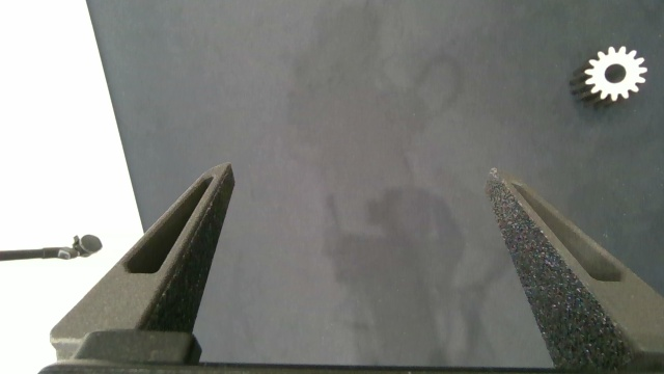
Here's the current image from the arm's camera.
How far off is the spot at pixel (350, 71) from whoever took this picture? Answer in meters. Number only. 0.326
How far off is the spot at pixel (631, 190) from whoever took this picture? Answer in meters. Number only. 0.283
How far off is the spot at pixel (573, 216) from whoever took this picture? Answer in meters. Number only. 0.292
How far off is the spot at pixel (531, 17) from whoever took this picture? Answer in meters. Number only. 0.296
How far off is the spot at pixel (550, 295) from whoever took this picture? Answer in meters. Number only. 0.088
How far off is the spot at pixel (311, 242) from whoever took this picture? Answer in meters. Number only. 0.338
